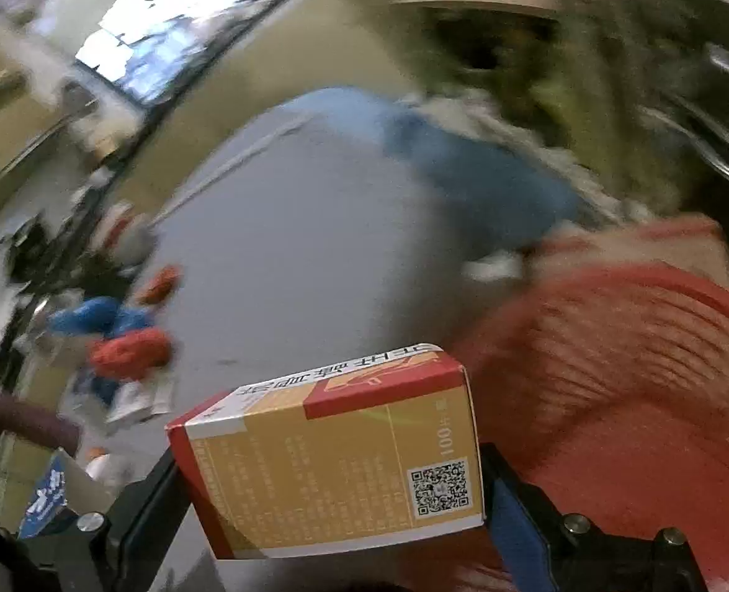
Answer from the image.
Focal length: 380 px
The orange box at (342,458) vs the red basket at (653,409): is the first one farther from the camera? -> No
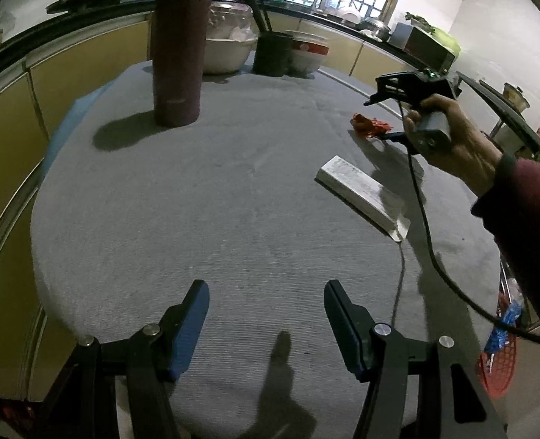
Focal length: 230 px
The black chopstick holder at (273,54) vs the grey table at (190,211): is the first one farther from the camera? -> Yes
